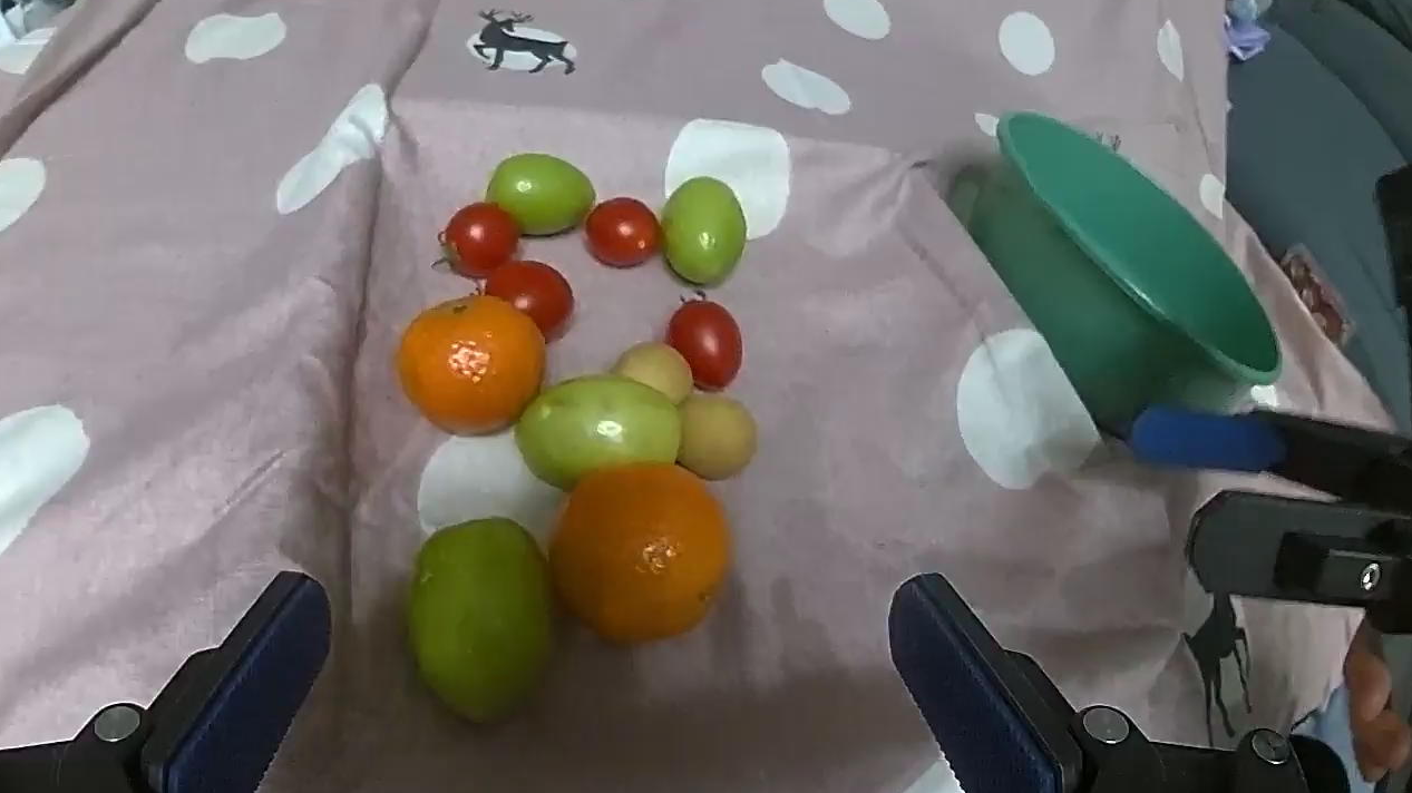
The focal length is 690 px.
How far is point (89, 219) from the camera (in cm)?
23.3
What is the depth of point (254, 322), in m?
0.194
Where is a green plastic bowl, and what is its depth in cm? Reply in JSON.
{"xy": [1132, 295], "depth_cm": 21.2}
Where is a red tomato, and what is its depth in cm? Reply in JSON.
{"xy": [619, 229], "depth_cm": 26.5}
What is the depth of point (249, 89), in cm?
31.1
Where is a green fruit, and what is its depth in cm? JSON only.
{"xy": [477, 606], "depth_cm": 14.5}
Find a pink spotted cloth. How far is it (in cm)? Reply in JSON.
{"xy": [74, 380], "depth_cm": 18.5}
